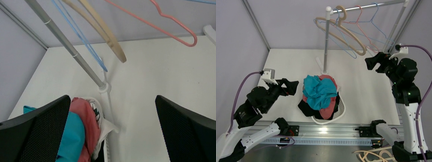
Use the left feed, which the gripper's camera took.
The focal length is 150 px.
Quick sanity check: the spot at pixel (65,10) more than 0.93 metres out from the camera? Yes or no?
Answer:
no
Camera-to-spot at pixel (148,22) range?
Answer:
0.629 metres
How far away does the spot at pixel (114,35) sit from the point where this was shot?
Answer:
0.777 metres
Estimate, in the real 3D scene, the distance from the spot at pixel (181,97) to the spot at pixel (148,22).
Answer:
0.344 metres
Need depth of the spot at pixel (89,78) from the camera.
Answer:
0.739 metres
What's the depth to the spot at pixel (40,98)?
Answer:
0.820 metres
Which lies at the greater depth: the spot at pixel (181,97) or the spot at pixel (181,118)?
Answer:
the spot at pixel (181,97)
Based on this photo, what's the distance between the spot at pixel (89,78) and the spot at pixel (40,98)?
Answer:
0.311 metres
